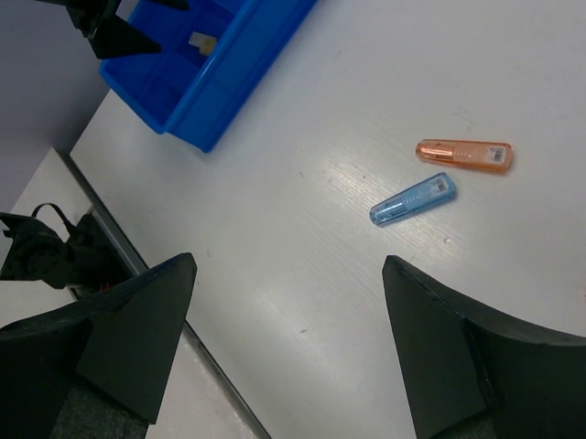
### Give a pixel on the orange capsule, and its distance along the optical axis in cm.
(463, 154), 33.7 centimetres

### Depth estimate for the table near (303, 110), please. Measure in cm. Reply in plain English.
Looks like 44.3 centimetres.

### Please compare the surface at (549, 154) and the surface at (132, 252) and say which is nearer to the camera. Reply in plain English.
It looks like the surface at (549, 154) is nearer.

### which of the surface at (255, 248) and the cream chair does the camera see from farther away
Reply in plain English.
The camera can't see the cream chair from here.

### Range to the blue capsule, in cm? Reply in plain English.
The depth is 34.9 centimetres.

